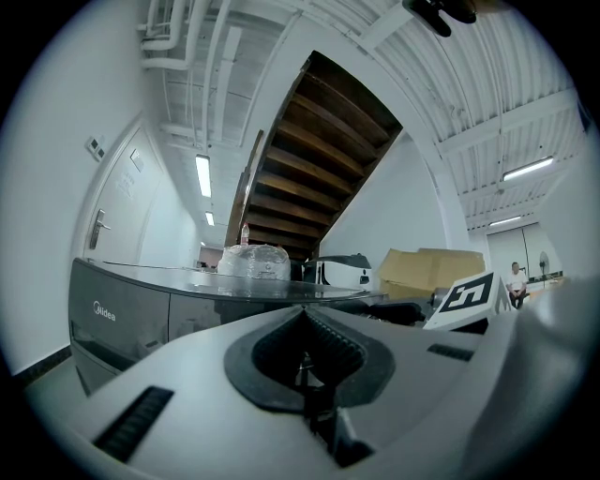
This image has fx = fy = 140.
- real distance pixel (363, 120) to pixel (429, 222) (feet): 4
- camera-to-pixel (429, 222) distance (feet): 3
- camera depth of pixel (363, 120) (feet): 4
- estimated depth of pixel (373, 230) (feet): 5
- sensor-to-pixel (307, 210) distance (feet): 6
